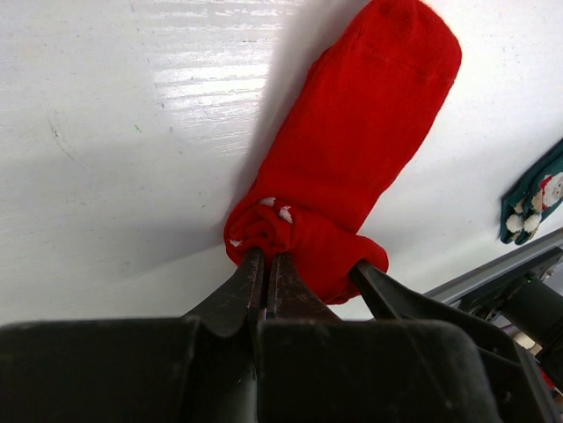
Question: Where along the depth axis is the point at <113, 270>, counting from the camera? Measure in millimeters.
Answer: Approx. 133 millimeters.

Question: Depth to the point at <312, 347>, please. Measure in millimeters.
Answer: Approx. 32 millimeters.

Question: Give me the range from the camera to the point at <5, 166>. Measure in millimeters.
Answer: Approx. 96 millimeters.

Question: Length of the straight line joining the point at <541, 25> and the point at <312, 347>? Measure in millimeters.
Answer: Approx. 222 millimeters.

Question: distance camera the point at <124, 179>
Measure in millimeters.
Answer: Approx. 114 millimeters.

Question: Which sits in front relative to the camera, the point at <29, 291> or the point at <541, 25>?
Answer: The point at <29, 291>.

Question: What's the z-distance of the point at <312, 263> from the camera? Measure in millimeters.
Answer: Approx. 148 millimeters.

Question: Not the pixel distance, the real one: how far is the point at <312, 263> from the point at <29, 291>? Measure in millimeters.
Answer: Approx. 106 millimeters.

